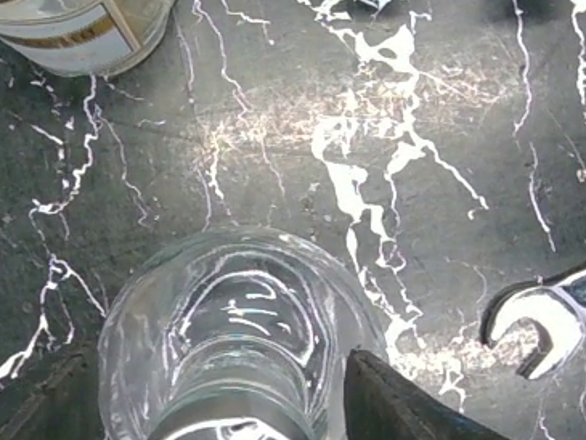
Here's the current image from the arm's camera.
1. What's the distance to the surface at 580,126 from the camera position? Round it.
~35 centimeters.
2. How far away from the viewer does the surface at 190,18 sit? Round it.
~34 centimeters.
3. Please tell me the depth of the surface at 548,0 as seen from the camera. Round it.
~35 centimeters.
